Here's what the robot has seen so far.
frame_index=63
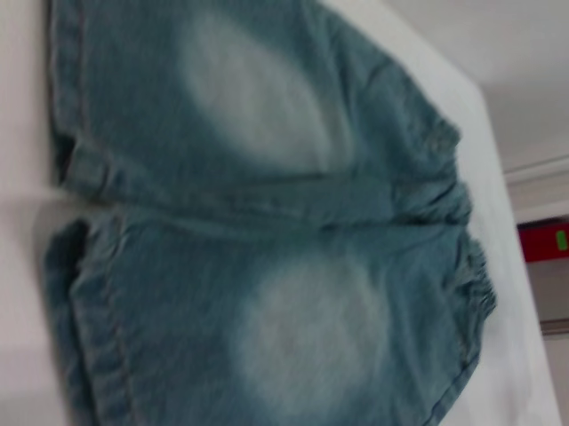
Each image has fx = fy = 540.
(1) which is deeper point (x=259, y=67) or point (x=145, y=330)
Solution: point (x=259, y=67)
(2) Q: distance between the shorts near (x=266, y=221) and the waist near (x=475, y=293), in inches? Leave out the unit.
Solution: 13.7
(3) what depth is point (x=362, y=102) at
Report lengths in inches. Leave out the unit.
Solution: 17.2
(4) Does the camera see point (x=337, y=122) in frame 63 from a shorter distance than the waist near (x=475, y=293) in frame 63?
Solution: Yes
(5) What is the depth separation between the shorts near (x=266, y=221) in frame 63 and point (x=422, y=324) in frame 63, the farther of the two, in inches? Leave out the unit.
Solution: 6.2
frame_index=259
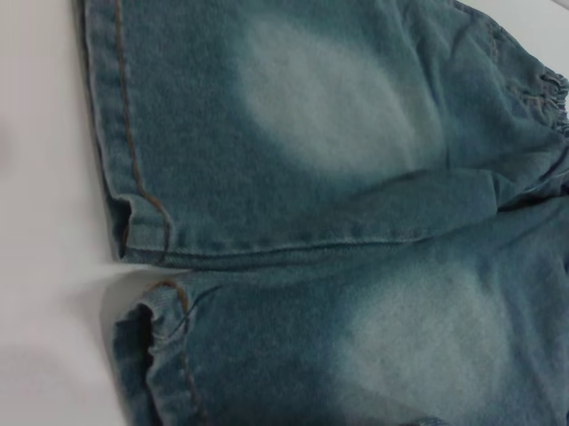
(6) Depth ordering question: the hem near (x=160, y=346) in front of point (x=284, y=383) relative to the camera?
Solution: Yes
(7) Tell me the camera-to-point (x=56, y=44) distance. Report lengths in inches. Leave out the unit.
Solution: 8.5
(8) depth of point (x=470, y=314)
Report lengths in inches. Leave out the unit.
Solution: 12.6
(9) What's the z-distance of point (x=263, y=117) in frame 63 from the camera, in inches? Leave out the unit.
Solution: 13.0
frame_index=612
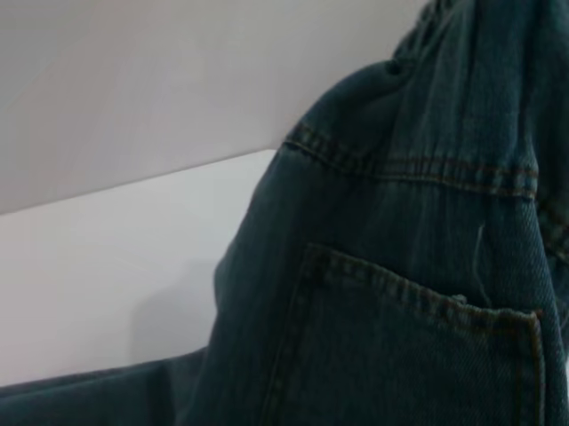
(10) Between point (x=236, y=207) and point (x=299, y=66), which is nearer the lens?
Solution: point (x=236, y=207)
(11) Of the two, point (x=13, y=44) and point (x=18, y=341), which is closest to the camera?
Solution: point (x=18, y=341)
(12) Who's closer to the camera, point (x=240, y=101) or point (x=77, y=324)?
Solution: point (x=77, y=324)
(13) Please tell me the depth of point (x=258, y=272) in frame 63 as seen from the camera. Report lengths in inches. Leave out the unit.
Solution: 11.4
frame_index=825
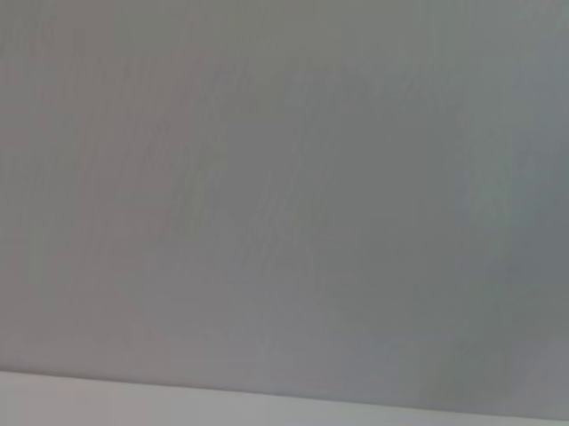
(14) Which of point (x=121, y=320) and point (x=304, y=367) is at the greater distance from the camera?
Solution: point (x=304, y=367)
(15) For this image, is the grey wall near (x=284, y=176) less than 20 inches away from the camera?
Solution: Yes
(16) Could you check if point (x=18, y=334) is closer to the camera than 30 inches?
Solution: Yes
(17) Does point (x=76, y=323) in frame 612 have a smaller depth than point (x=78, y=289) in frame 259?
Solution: No
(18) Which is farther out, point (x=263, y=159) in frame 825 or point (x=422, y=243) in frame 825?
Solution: point (x=422, y=243) in frame 825
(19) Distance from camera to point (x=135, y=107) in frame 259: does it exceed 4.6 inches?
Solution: Yes
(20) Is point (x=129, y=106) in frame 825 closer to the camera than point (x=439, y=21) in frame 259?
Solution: Yes
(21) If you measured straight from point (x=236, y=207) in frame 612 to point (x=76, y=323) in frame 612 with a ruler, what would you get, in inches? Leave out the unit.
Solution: 7.9
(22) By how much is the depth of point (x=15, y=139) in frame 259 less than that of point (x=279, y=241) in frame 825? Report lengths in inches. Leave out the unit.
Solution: 5.6
